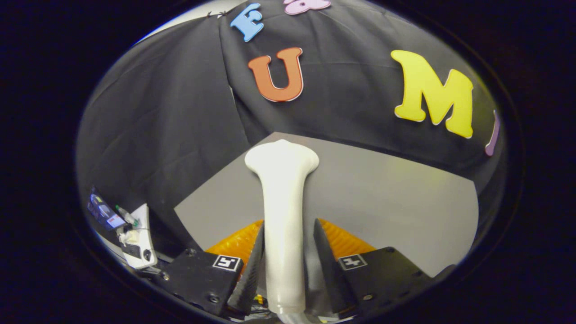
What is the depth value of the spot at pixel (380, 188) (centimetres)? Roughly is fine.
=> Roughly 16cm.
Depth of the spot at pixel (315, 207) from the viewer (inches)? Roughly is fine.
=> The camera is 6in from the spot at pixel (315, 207).
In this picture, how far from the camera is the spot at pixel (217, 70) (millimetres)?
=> 548mm, roughly.
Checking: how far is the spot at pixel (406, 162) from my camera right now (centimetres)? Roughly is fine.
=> Depth: 18cm.
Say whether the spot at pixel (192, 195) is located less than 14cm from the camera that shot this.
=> No.
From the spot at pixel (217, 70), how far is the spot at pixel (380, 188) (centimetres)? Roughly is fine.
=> 90cm
